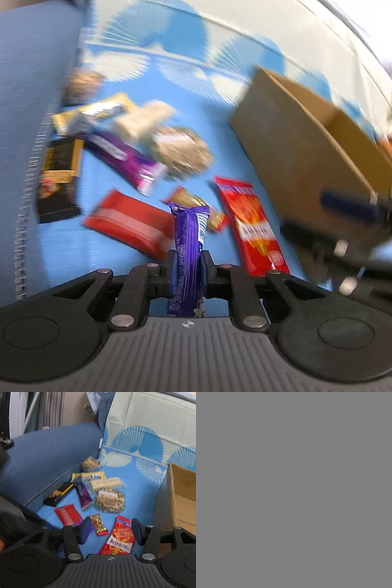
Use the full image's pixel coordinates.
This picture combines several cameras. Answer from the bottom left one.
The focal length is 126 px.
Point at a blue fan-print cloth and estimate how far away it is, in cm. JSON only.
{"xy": [139, 479], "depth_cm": 51.6}
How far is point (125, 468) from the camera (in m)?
0.58
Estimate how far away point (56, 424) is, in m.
0.83
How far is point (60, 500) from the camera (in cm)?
33.3
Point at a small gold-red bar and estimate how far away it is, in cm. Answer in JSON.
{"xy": [98, 524], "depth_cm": 28.4}
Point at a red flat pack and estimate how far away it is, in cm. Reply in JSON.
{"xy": [67, 516], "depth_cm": 28.2}
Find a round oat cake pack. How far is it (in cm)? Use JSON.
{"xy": [110, 501], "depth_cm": 34.0}
